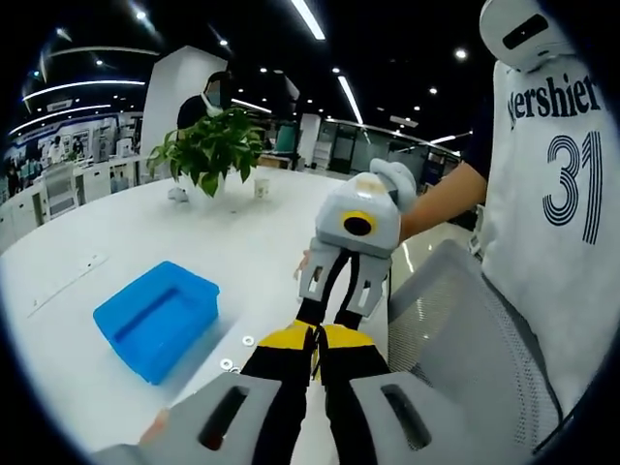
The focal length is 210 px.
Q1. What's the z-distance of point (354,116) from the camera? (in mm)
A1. Around 5058 mm.

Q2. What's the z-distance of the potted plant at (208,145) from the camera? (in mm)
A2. Around 476 mm.

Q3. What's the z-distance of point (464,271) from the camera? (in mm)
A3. Around 242 mm.

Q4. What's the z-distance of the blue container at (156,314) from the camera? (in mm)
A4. Around 220 mm.

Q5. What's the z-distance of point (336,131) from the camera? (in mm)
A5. Around 5116 mm.

